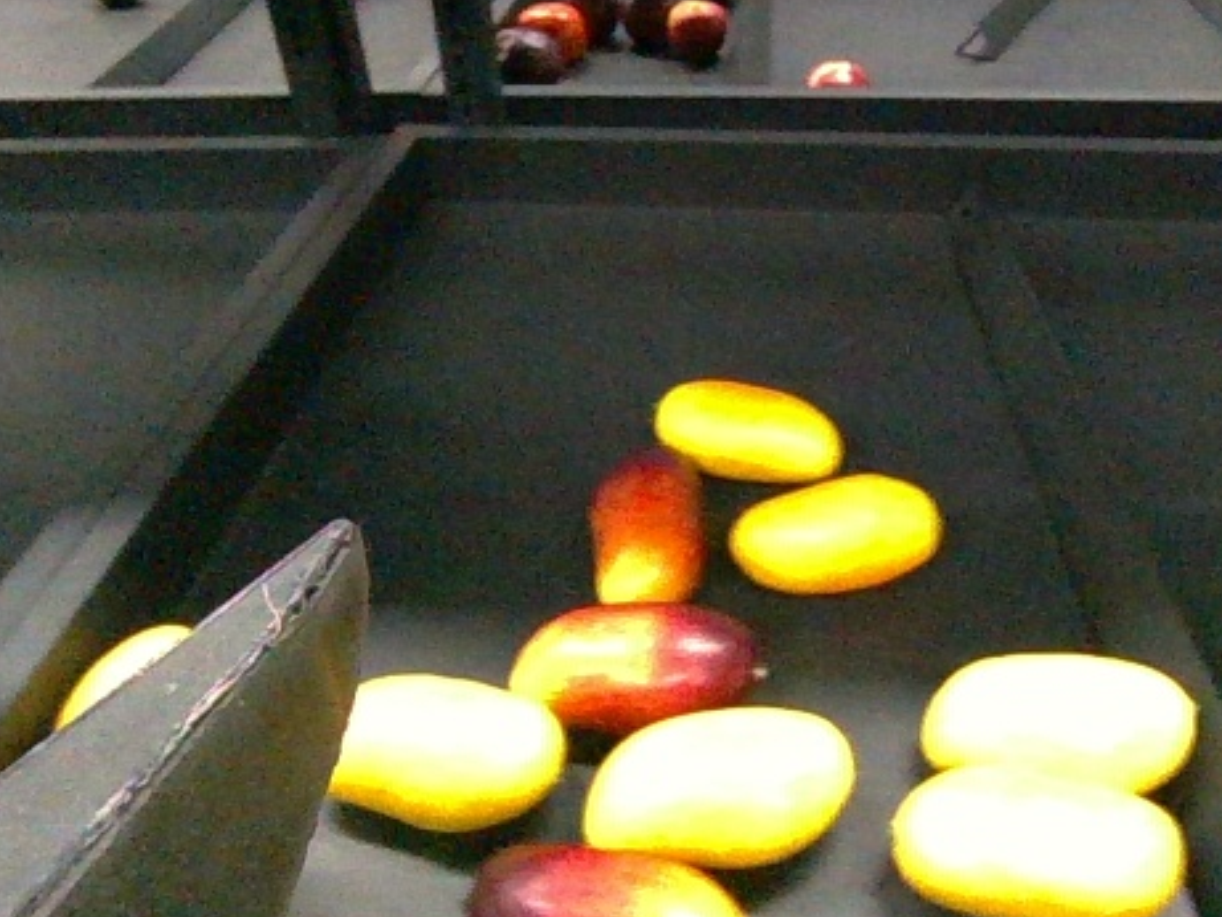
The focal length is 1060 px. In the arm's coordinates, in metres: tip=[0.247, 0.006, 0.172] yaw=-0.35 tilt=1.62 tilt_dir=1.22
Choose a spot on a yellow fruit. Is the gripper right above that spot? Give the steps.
Yellow fruit: at (730, 788)
Where the gripper would land: below the image
Offset right in the image ≈ -0.010 m
Offset up in the image ≈ 0.220 m
Image right, in the arm's axes = (cos(yaw), sin(yaw)) = (cos(-0.35), sin(-0.35)) = (0.939, -0.343)
Image up, in the arm's axes = (-sin(yaw), cos(yaw)) = (0.343, 0.939)
Move = offset right × image right + offset up × image up = -0.010 × (0.939, -0.343) + 0.220 × (0.343, 0.939) = (0.066, 0.210) m
Goal = tip + move = (0.247, 0.006) + (0.066, 0.210) = (0.313, 0.216) m
Distance to move = √(0.066² + 0.210²) = 0.220 m
Lined up (within 0.02 m)? 0.220 ≥ 0.02, so no
